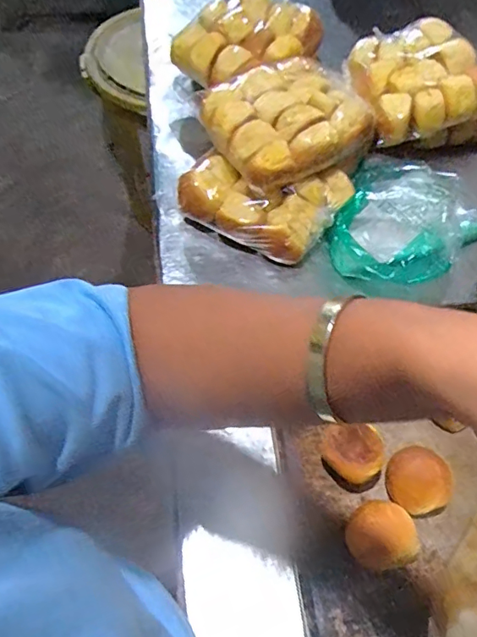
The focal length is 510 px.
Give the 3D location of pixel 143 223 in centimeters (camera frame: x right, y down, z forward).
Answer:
(-31.7, -31.6, 172.5)

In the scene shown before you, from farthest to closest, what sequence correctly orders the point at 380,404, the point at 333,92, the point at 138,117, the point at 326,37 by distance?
the point at 138,117 → the point at 326,37 → the point at 333,92 → the point at 380,404

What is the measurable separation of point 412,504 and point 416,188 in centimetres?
37.8

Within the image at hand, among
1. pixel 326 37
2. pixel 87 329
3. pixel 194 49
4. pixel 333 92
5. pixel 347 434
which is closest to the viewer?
pixel 87 329

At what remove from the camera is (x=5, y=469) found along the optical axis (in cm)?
22.7

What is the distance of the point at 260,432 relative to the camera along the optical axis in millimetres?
522

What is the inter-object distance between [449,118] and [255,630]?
2.113 ft

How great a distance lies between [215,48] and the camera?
0.701 m

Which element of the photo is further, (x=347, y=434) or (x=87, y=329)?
(x=347, y=434)

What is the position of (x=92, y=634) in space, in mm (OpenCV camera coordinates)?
(-69, 150, 240)

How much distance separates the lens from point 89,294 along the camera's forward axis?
0.962 ft

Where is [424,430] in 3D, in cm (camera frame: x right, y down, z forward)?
(19.8, 11.9, 53.2)

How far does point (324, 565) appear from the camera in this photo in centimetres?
46.1

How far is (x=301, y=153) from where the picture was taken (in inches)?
23.50

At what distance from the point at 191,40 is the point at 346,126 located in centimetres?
25.9

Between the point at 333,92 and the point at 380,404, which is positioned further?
the point at 333,92

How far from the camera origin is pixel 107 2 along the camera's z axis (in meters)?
2.243

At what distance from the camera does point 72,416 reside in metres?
0.247

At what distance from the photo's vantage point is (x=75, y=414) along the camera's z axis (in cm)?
24.9

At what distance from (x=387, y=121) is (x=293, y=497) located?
0.489 meters

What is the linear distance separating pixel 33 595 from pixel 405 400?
18.1 cm
